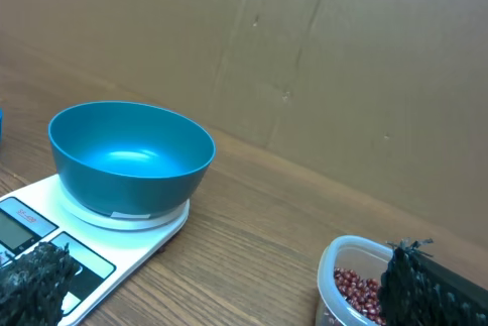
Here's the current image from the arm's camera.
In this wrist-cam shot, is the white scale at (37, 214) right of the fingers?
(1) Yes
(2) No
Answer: (2)
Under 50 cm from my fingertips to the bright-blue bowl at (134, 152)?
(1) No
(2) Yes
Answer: (2)
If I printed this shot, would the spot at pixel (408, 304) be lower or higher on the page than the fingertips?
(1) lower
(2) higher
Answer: (1)
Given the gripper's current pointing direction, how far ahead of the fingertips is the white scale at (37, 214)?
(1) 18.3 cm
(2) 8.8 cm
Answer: (1)
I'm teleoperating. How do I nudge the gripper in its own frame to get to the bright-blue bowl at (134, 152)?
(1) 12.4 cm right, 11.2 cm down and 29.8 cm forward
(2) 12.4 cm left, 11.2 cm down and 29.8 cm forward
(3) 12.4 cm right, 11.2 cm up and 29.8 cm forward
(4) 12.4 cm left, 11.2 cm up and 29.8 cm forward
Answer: (2)
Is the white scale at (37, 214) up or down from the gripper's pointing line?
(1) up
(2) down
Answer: (2)
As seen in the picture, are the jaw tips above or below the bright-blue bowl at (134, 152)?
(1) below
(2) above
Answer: (1)
